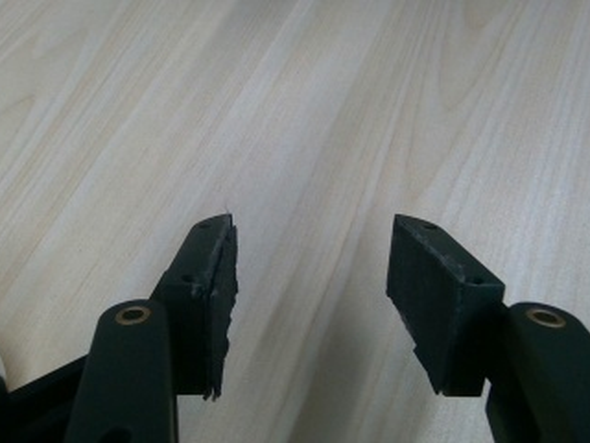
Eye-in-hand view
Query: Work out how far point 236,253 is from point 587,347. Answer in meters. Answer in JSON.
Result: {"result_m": 0.10}
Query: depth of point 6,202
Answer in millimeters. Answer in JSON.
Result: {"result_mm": 152}
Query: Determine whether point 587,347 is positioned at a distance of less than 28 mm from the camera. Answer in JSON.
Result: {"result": false}
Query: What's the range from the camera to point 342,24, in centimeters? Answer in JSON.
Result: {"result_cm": 17}
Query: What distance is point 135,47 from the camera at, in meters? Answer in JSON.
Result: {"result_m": 0.18}
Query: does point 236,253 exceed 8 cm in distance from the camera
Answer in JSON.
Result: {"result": true}
